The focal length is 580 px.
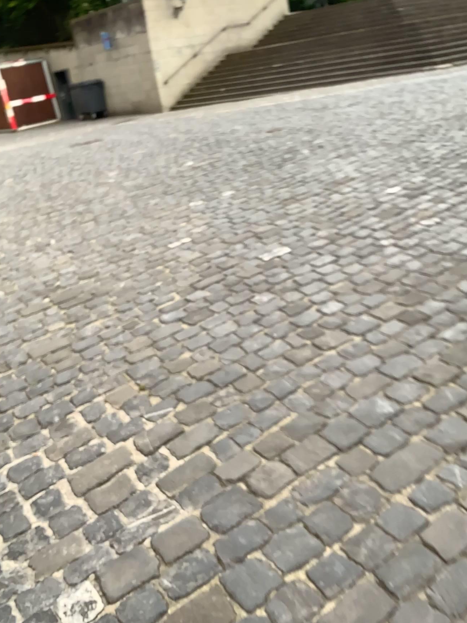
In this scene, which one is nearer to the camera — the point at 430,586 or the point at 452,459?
the point at 430,586

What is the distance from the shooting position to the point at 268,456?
82.1 inches

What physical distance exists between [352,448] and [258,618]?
70 cm

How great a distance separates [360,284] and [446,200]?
1.42 metres

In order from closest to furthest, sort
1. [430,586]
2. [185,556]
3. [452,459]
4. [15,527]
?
[430,586] → [185,556] → [452,459] → [15,527]

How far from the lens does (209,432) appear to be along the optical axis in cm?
227

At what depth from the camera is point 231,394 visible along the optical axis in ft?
8.13

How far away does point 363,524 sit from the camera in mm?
1736

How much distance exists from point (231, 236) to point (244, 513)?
9.35ft

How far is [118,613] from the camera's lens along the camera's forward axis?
1.62m

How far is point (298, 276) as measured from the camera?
347 cm

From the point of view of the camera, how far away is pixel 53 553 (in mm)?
1875

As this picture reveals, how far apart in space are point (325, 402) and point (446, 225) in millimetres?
1985

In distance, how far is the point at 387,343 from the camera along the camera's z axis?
2.61m

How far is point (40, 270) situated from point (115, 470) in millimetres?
2713

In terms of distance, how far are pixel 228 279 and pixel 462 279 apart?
1.37 metres

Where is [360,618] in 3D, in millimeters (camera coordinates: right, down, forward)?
(322, 778, 1479)

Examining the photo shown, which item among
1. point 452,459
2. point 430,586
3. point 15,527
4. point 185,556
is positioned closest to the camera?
point 430,586

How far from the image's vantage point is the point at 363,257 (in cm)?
356

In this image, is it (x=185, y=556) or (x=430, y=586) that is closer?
(x=430, y=586)

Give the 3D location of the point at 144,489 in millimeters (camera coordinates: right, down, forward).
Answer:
(-313, 628, 2056)

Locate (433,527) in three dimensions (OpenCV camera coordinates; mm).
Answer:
(576, 621, 1681)

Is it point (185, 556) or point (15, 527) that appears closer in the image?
point (185, 556)
